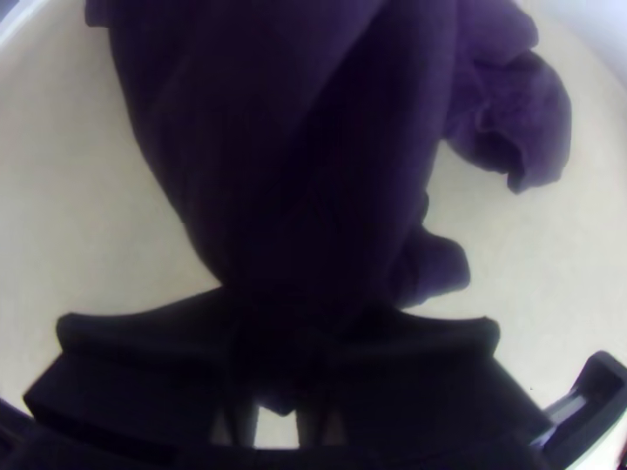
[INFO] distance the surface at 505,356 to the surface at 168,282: 19.7 cm
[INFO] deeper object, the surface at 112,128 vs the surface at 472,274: The surface at 112,128
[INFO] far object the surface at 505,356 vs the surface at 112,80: The surface at 112,80
